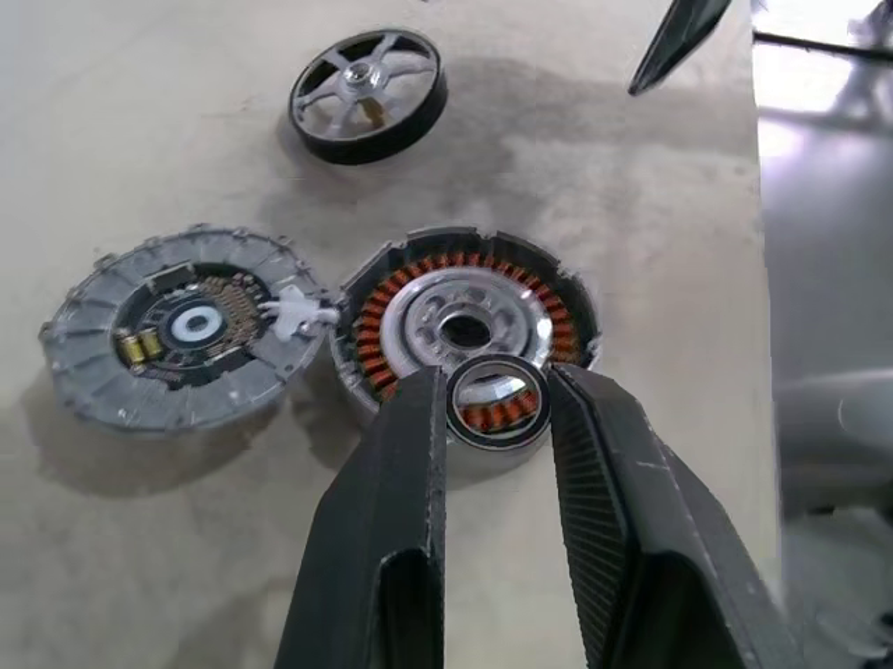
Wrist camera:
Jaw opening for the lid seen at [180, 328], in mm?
90 mm

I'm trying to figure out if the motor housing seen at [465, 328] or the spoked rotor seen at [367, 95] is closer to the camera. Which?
the motor housing

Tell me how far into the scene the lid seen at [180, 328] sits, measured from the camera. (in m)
0.191 m

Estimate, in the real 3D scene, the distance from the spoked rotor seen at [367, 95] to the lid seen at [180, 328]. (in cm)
15.7 cm

